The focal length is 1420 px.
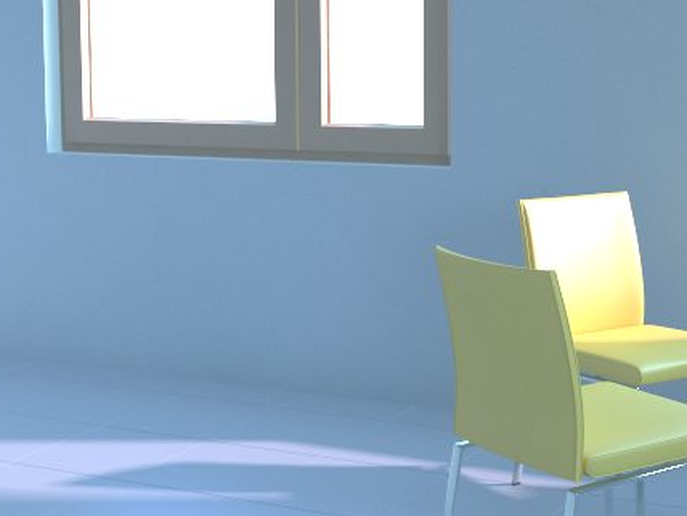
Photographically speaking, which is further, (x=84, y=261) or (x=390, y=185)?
(x=84, y=261)

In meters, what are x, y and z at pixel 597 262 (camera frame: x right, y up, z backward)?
(0.63, -0.01, -3.50)

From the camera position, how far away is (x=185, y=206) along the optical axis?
456cm

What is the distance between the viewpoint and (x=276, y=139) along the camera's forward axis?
443 centimetres

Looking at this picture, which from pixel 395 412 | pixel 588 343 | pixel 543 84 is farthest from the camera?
pixel 395 412

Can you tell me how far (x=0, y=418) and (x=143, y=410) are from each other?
407mm

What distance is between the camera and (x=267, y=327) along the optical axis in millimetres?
4477

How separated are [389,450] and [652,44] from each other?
1.29 m

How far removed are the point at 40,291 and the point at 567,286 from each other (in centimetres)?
213

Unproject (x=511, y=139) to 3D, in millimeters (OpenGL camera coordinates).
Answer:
(475, 336, -4005)

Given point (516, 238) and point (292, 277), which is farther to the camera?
point (292, 277)

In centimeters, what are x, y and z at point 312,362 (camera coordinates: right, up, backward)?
(-10, -32, -442)

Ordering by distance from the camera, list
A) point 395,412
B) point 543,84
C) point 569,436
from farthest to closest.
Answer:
point 395,412 > point 543,84 > point 569,436

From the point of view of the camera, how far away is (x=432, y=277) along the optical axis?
13.7 ft

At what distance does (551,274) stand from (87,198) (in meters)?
2.66

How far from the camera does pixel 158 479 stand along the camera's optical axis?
3.59m

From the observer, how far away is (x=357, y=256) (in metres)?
4.29

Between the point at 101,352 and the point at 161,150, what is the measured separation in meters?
0.71

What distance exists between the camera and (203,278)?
457cm

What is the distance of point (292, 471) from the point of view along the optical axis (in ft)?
11.9

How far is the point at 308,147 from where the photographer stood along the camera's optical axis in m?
4.38

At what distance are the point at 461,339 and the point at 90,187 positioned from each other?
2355 millimetres

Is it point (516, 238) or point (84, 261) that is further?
point (84, 261)
